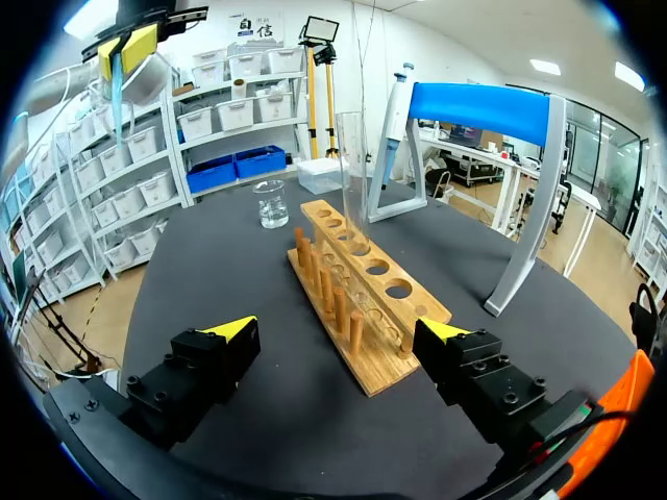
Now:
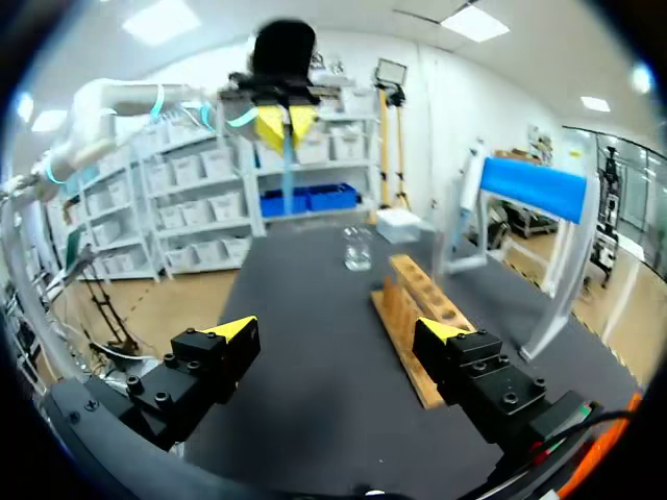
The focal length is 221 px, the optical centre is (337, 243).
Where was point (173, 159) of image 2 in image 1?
[100, 152]
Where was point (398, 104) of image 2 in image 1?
[328, 62]
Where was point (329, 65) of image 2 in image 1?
[257, 29]
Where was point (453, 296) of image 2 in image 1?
[390, 244]
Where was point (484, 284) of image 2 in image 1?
[425, 227]
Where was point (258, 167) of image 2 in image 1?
[183, 141]
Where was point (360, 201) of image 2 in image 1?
[290, 162]
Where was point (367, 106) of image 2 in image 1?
[293, 65]
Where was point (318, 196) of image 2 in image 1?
[245, 161]
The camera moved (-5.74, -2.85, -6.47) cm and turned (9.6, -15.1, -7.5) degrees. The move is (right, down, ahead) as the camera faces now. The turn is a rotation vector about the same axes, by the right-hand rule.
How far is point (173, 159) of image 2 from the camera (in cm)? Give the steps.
Same point in image 1: (100, 152)
Lens distortion: too large to triangulate
Depth ≈ 186.1 cm
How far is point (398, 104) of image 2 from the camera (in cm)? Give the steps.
Same point in image 1: (328, 62)
Lens distortion: too large to triangulate
Depth ≈ 173.5 cm
